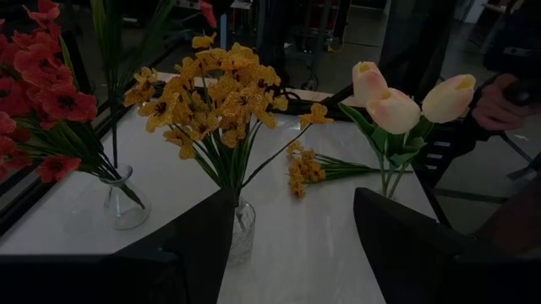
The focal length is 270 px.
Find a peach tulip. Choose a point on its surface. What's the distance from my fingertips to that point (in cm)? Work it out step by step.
Where the fingertips would meet: at (297, 202), depth ≈ 11.0 cm
Peach tulip: at (448, 100), depth ≈ 22.1 cm
Ahead = object depth - fingertip depth = 22.1 - 11.0 = 11.1 cm
Right of the fingertips ≈ 13.3 cm
Down from the fingertips ≈ -6.3 cm
Total distance = sqrt(ahead^2 + right^2 + down^2) = sqrt(11.1^2 + 13.3^2 + (-6.3)^2) = 18.4 cm
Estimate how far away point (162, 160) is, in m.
0.583
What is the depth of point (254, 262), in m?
0.419
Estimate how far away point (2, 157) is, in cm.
21.0
